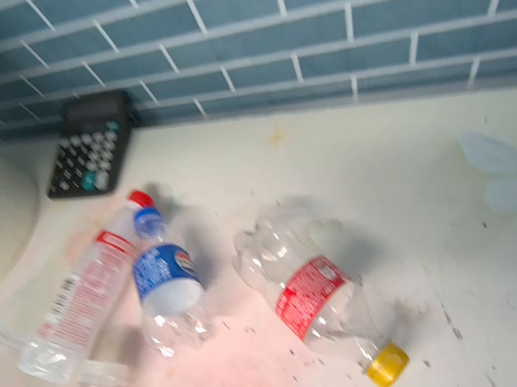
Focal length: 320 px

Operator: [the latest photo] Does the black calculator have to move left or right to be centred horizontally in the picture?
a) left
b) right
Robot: b)
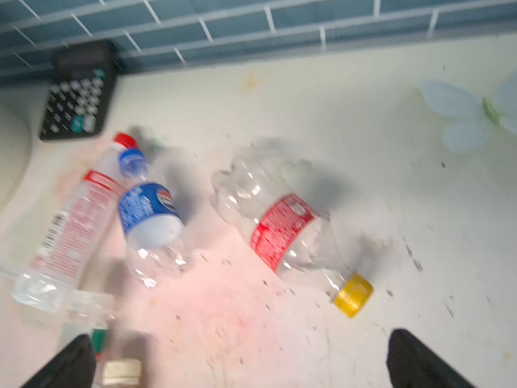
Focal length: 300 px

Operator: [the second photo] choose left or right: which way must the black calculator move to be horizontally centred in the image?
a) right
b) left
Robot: a)
